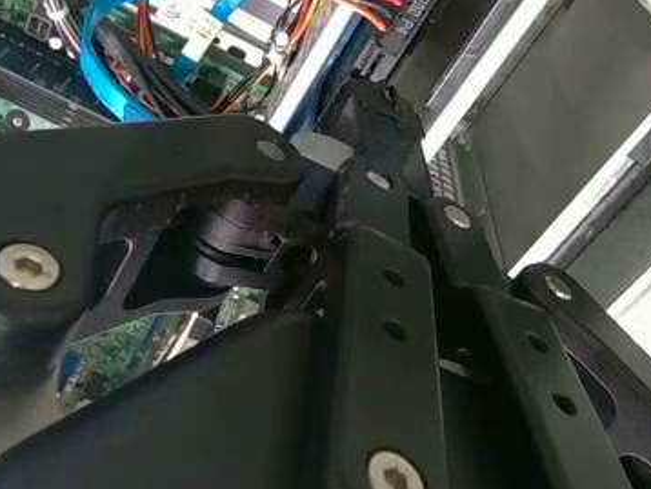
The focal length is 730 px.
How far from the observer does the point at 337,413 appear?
0.069 m

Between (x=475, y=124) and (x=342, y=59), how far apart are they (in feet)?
0.571

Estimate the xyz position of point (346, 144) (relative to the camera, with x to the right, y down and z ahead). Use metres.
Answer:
(0.004, -0.019, 0.138)

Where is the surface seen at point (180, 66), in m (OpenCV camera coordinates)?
(-0.059, -0.072, 0.287)

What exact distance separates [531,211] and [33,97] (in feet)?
0.768

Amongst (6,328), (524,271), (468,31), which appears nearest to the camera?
(6,328)

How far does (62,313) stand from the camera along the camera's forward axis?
0.069 meters

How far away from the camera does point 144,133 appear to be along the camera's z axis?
0.099 meters

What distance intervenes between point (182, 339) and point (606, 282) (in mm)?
207

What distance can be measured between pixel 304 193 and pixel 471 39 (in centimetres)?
8.6

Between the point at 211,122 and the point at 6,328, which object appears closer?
the point at 6,328

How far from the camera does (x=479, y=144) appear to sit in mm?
336

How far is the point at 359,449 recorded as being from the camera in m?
0.065

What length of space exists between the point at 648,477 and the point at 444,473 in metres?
0.049

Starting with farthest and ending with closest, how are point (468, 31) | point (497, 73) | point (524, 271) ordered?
point (497, 73) > point (468, 31) > point (524, 271)

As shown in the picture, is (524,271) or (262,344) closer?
(262,344)

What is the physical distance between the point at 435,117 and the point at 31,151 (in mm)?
130

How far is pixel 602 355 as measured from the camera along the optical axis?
0.361 feet

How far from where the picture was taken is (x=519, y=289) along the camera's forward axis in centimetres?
11.8

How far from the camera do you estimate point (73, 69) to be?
33.1cm

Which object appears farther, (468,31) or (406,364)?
(468,31)

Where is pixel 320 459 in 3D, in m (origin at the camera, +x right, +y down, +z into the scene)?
(0.000, 0.019, 0.066)

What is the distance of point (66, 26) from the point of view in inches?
10.21
